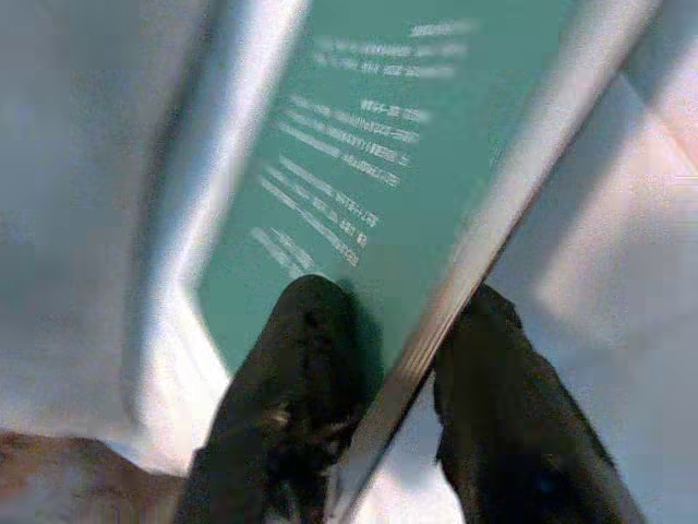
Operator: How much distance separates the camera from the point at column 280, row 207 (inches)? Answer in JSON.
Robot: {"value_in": 5.8}
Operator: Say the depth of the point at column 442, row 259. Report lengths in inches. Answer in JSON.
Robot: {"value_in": 3.1}
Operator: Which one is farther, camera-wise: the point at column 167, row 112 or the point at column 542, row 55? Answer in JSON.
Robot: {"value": "point at column 167, row 112"}
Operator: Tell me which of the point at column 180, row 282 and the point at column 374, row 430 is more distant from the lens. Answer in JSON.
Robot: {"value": "point at column 180, row 282"}
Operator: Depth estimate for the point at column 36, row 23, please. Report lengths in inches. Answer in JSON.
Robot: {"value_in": 6.3}
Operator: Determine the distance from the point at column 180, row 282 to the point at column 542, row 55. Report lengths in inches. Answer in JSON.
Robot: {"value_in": 7.5}
